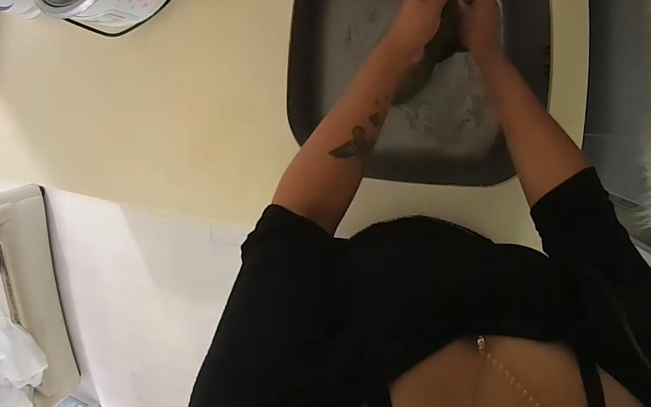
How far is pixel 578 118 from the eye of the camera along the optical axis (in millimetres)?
450

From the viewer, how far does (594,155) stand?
0.446 m

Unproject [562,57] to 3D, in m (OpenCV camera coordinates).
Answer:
(0.343, -0.198, 0.434)

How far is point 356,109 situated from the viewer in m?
0.359

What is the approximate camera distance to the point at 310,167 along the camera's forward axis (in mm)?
357

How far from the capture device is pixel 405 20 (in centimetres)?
36.6

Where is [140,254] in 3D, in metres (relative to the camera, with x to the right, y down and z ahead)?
(-0.806, 0.247, 1.511)

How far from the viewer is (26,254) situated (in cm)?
137.1

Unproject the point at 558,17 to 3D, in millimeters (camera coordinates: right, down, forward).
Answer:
(343, -256, 420)

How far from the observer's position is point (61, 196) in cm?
149.6

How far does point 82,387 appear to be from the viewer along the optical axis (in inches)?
71.36

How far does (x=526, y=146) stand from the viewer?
36.7 centimetres
